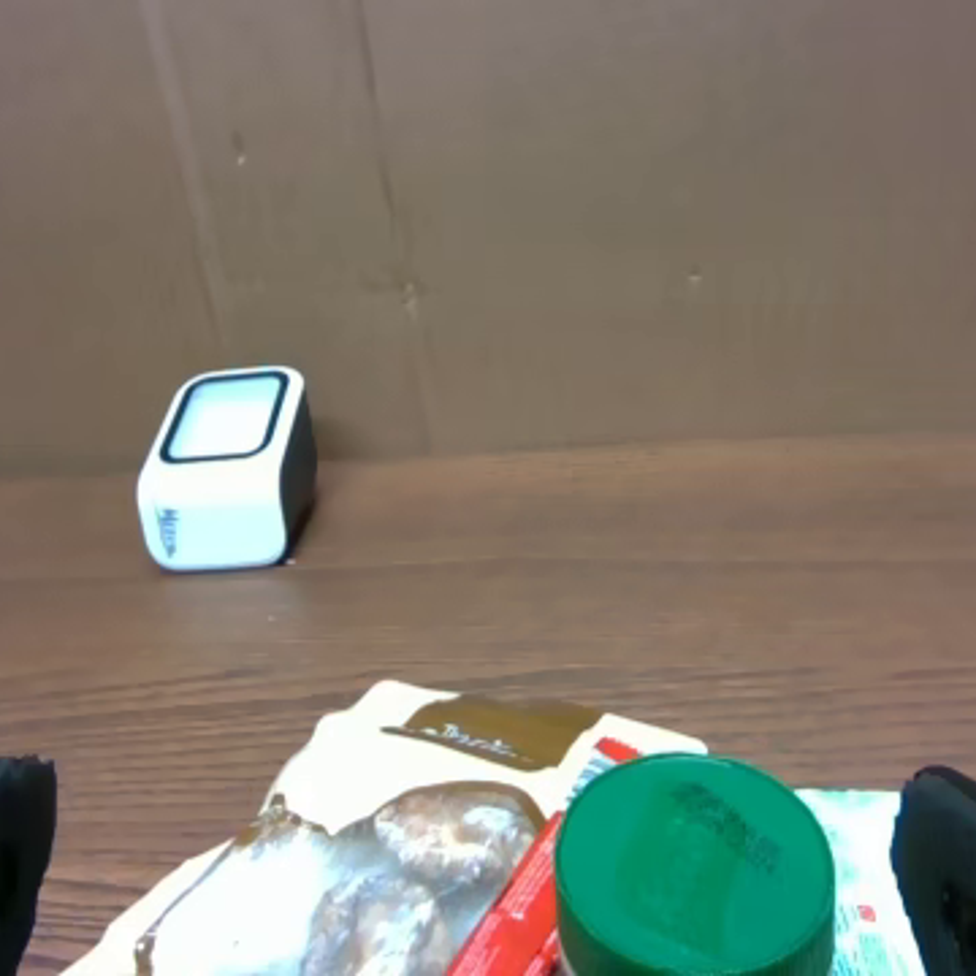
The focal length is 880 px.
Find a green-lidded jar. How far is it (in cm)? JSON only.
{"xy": [692, 844], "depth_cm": 20.9}
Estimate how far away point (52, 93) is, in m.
0.595
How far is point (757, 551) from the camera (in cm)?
47.8
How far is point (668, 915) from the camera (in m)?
0.193
